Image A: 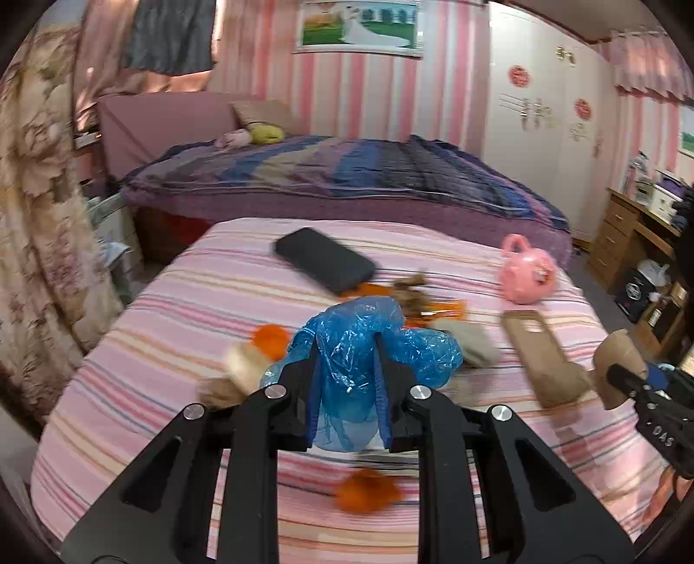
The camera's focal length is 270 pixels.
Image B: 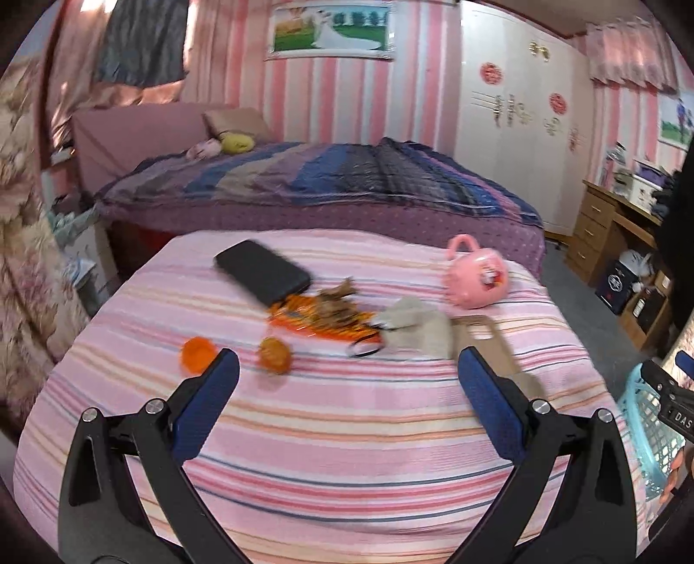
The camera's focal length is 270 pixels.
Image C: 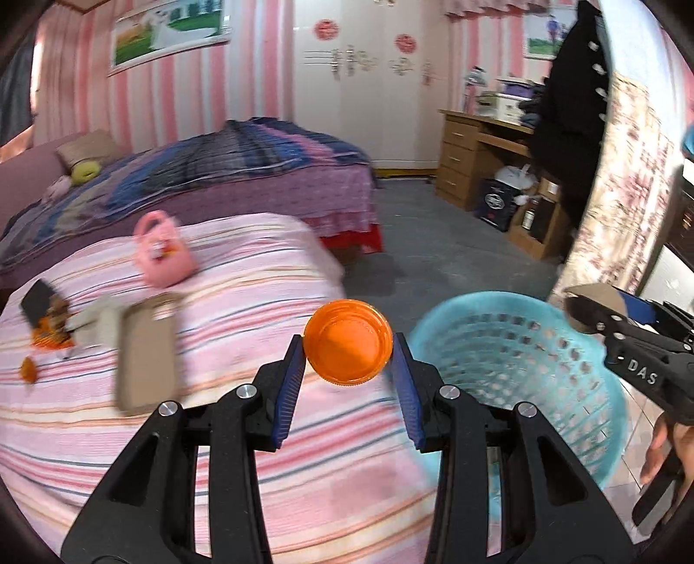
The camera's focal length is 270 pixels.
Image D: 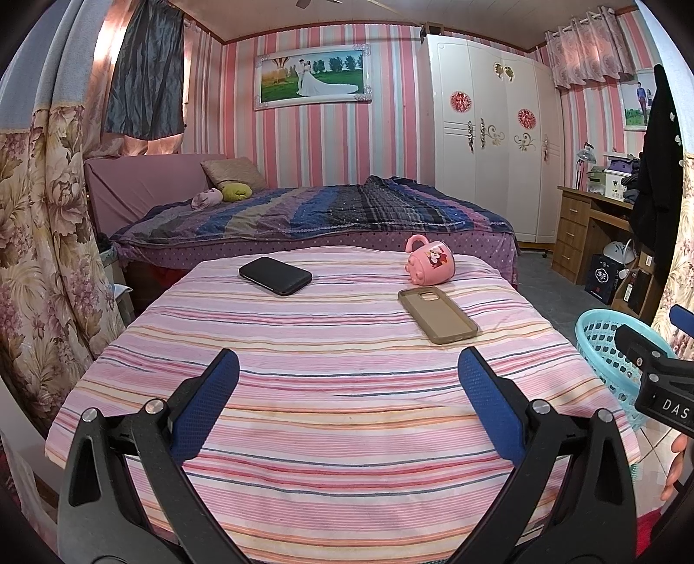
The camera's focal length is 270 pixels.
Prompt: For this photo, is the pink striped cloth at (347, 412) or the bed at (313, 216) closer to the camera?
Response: The pink striped cloth.

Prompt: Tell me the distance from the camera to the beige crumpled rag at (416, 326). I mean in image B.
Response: 0.281 m.

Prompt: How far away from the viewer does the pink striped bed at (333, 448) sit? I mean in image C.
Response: 0.151 m.

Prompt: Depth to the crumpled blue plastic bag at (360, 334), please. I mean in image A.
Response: 0.123 m.

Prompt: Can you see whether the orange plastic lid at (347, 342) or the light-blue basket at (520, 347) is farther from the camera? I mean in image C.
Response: The light-blue basket.

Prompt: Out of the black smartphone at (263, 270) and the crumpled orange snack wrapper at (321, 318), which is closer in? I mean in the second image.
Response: The crumpled orange snack wrapper.

